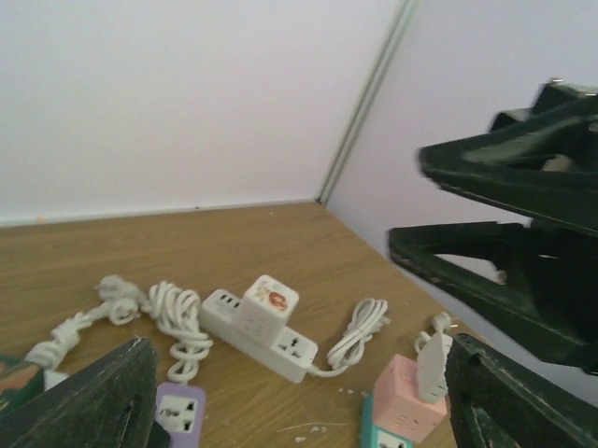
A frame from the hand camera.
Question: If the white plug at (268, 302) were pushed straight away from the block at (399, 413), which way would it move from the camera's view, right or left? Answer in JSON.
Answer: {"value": "left"}

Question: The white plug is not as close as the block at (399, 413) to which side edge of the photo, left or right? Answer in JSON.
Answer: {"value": "right"}

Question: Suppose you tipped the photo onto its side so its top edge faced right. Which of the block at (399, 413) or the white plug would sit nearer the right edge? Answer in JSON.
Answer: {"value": "the white plug"}

